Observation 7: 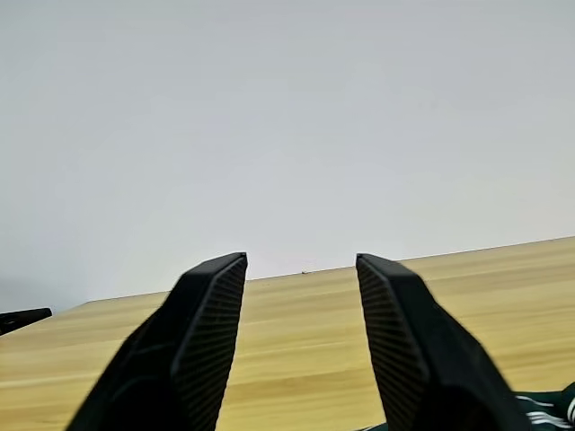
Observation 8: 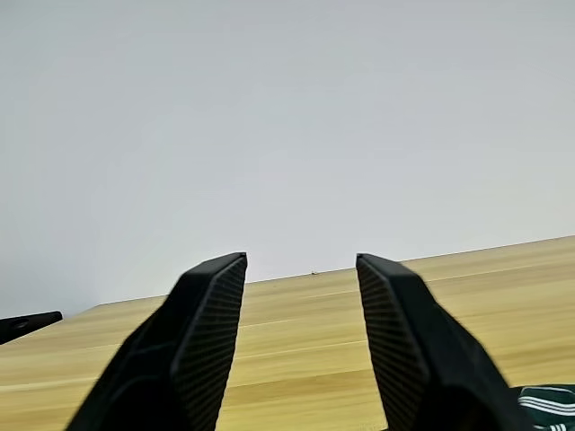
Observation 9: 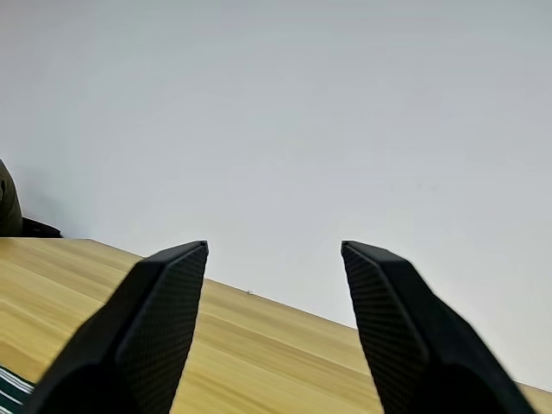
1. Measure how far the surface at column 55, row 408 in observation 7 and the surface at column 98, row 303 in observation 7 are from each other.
22.8 in
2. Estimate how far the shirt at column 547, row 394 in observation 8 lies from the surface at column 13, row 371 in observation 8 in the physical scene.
29.2 in
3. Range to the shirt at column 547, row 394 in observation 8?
9.3 in
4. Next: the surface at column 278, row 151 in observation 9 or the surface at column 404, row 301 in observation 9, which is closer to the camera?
the surface at column 404, row 301 in observation 9
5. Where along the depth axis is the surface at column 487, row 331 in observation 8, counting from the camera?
14.7 in
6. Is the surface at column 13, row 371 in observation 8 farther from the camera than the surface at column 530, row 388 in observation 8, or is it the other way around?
the surface at column 13, row 371 in observation 8
